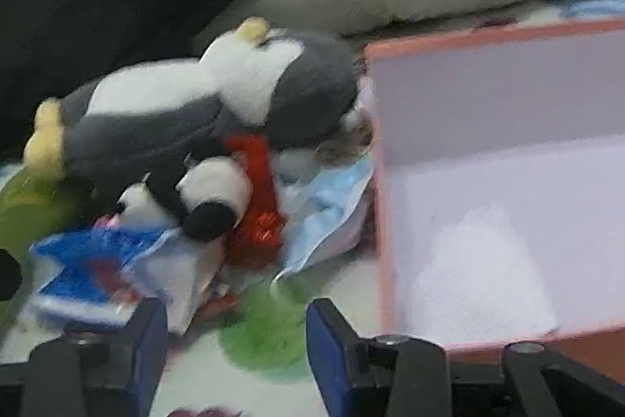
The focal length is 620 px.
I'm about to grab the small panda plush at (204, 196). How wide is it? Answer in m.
Roughly 0.095 m.

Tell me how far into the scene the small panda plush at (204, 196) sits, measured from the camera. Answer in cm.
Roughly 44.7 cm.

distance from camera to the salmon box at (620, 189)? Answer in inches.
Roughly 17.5 in.

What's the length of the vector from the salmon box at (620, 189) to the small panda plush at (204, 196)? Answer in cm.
Roughly 34.4 cm.

